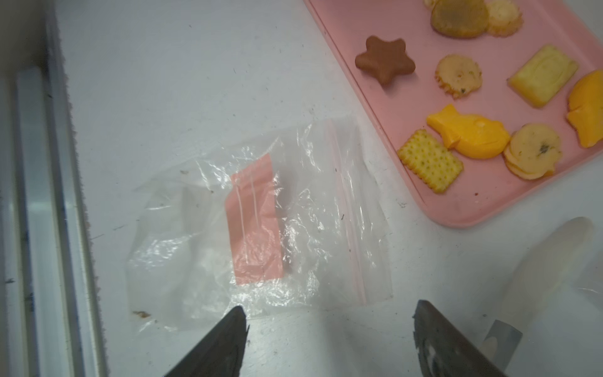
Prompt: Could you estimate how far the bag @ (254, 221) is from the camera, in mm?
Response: 173 mm

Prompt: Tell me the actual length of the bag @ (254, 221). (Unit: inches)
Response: 8.0 in

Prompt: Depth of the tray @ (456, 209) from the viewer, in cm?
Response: 17.2 cm

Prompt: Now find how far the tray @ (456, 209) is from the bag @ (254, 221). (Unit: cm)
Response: 16.5 cm

